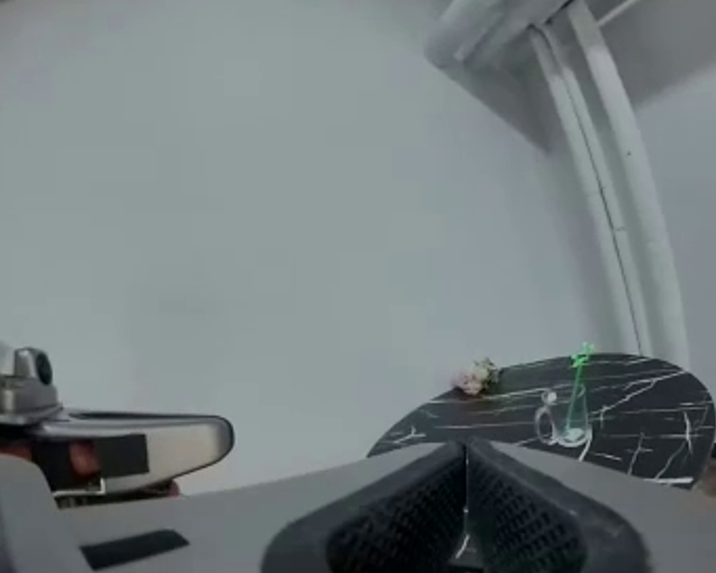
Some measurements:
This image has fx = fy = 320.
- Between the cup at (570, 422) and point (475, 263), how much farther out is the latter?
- 678 millimetres
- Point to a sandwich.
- No sandwich in view, so I can't say.
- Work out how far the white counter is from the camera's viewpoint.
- There isn't a white counter in this view.
